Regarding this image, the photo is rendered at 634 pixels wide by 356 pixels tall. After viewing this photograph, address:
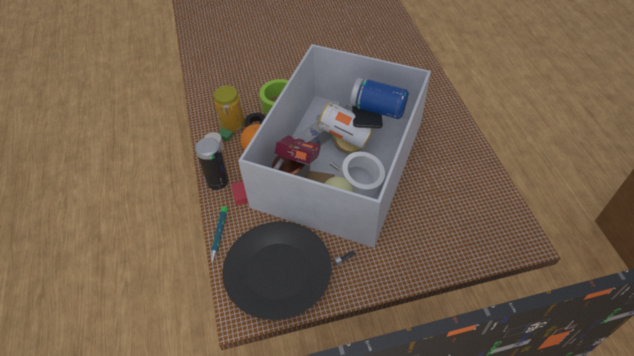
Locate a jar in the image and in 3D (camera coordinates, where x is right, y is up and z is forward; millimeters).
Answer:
[228,108], at (-216, 171, 1239)

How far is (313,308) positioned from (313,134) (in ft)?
1.405

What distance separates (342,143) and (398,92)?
18.7 cm

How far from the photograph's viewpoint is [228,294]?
1015 millimetres

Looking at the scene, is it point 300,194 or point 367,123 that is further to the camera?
point 367,123

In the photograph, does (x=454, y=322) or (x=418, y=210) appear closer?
(x=454, y=322)

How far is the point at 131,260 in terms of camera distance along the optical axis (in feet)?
6.957

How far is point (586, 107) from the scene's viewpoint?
102.04 inches

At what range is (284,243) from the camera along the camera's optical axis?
109.9cm

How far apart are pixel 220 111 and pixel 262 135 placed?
0.673 feet

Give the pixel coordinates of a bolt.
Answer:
(342, 258)

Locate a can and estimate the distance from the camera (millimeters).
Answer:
[211,163], 1116 millimeters

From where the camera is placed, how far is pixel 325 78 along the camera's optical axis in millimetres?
1315

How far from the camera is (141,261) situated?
211.7 cm

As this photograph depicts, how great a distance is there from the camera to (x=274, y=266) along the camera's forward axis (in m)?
1.065

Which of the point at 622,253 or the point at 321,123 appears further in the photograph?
the point at 622,253

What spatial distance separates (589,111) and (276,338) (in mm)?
1921

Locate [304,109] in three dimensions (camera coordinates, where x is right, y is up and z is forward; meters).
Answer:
(-0.032, 0.179, 1.327)

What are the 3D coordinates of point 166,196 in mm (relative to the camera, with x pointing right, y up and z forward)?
(-690, -86, 2320)

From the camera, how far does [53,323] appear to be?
196.1 centimetres
